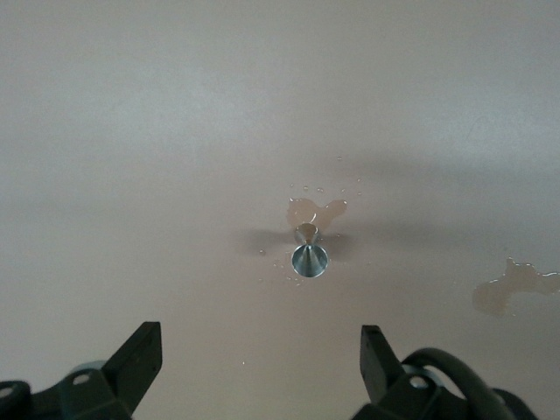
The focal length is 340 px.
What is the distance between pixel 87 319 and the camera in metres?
0.613

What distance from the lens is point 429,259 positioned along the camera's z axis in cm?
56.3

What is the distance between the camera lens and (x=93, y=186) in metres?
0.557

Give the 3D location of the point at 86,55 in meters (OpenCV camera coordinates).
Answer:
(-0.299, -0.241, 0.512)

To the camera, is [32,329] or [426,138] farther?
[32,329]

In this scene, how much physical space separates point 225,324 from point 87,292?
253mm

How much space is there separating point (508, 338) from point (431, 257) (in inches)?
8.23

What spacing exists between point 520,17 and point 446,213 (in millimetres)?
295

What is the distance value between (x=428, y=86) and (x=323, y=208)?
9.52 inches

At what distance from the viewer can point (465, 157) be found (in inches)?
20.62

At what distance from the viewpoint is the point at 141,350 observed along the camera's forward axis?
131mm

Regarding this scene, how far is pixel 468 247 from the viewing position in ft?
1.823

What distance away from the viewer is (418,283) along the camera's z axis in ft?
1.880

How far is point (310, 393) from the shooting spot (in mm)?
629

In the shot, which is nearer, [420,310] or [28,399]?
[28,399]

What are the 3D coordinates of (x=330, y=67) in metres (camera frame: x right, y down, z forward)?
(0.071, -0.217, 0.502)

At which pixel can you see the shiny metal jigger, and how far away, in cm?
(309, 255), 45.6 cm

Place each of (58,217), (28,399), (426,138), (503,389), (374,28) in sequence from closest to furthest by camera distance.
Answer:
(28,399)
(374,28)
(426,138)
(58,217)
(503,389)
